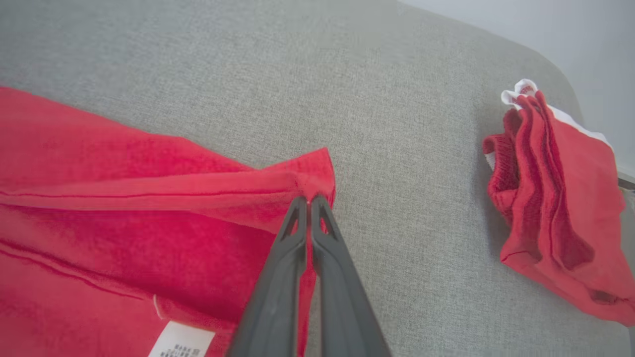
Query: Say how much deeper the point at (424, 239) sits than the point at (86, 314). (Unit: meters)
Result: Approximately 0.049m
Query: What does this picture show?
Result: A dark gripper holds the corner of a piece of red fabric on a grey surface, with a folded bundle of red cloth with white trim off to the right.
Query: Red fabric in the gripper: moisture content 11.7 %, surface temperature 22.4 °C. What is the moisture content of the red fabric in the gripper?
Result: Its moisture content is 11.7 %.
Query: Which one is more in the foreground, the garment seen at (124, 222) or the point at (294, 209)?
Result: The point at (294, 209)
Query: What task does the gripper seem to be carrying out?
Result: It seems to be handling or folding a piece of red cloth.
